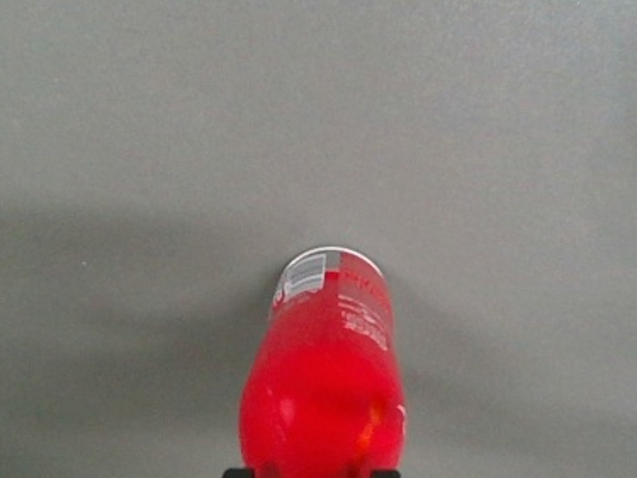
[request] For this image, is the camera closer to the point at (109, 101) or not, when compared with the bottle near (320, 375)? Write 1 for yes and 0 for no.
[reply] 0
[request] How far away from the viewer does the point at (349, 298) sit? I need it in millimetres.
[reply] 241 millimetres
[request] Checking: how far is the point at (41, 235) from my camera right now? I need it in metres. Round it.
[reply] 0.30 metres
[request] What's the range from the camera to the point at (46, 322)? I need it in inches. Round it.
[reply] 12 inches
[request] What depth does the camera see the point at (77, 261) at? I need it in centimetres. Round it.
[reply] 30 centimetres
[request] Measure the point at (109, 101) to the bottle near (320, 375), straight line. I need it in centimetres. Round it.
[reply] 16 centimetres
